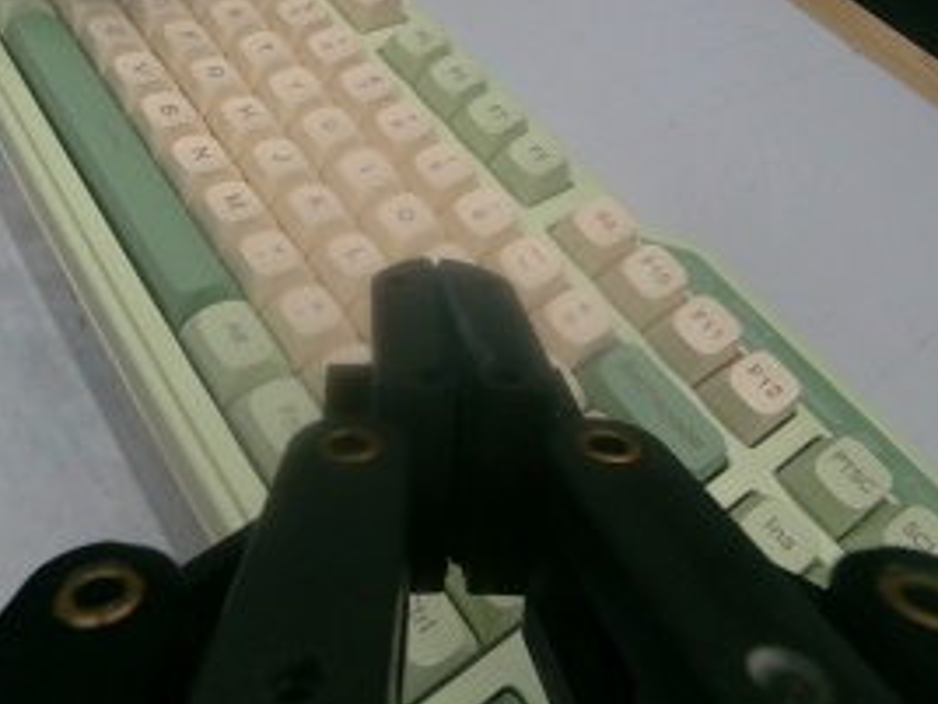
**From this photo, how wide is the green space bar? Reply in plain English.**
Just about 0.6 inches.

